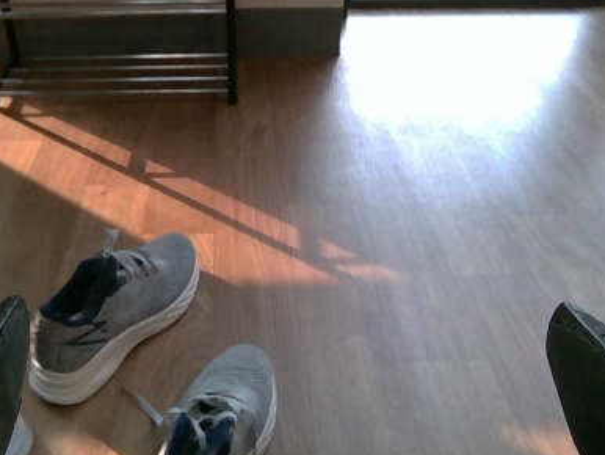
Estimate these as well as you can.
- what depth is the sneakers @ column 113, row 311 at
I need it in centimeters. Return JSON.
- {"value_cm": 66.9}
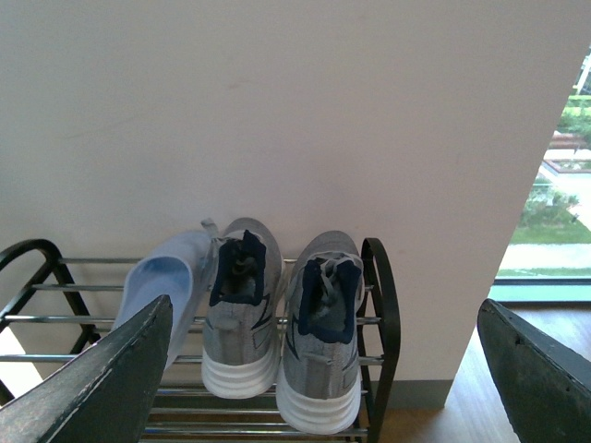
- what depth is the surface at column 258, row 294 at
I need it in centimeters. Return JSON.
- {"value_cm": 36.5}
